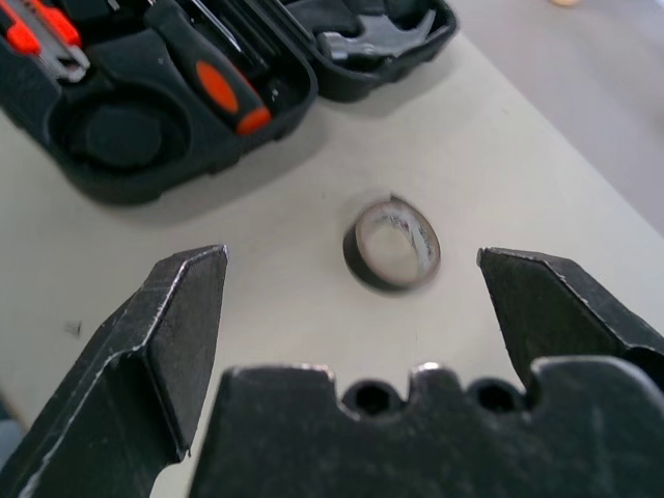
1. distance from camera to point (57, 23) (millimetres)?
About 201 millimetres
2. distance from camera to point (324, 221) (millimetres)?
About 223 millimetres
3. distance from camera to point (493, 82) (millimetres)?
About 335 millimetres
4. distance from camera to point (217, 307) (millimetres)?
About 95 millimetres
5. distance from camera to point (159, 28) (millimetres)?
About 222 millimetres
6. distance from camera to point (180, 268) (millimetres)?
About 76 millimetres
